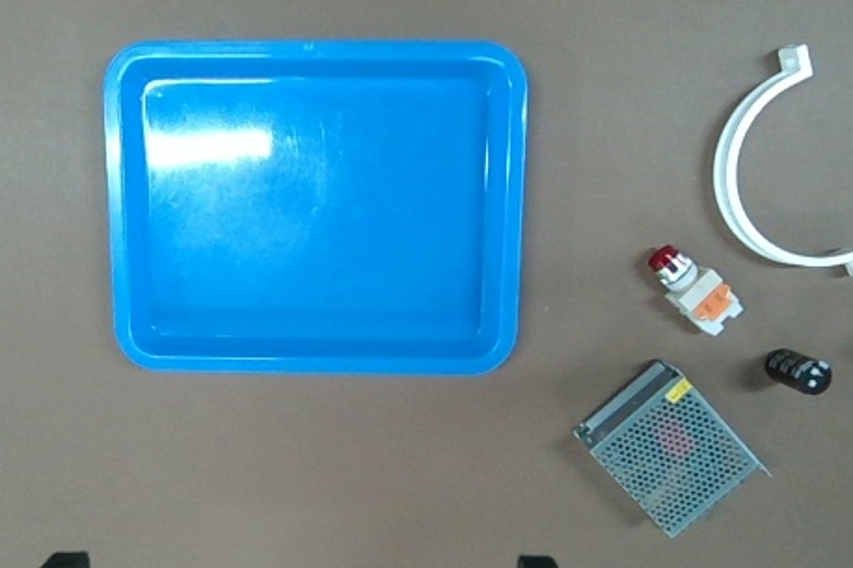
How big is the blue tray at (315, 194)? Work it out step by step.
Physical size ~ 33.4 cm
Opposite edges: (108, 207), (520, 207)
Apparent size = 520 - 108 = 412 px
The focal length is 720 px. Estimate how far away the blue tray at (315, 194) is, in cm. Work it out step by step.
Depth = focal length * physical size / apparent size = 720 * 33.4 / 412 = 58.4 cm
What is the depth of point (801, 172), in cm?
59.5
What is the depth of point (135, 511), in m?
0.658
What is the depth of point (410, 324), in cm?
62.4
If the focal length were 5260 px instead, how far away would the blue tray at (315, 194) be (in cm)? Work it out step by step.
Depth = focal length * physical size / apparent size = 5260 * 33.4 / 412 = 426.4 cm
